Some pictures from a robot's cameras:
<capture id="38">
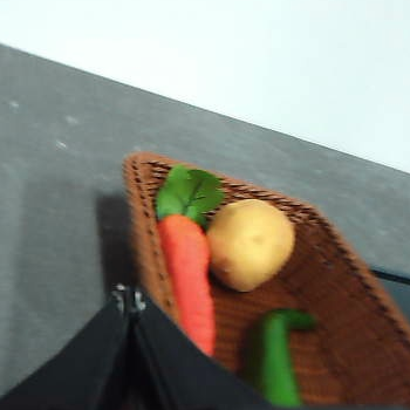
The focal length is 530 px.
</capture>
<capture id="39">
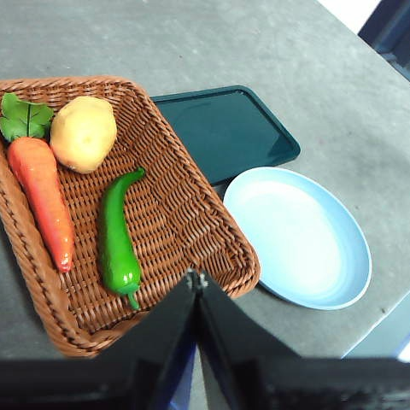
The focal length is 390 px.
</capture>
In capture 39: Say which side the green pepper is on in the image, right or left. Left.
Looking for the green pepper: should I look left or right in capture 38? Right.
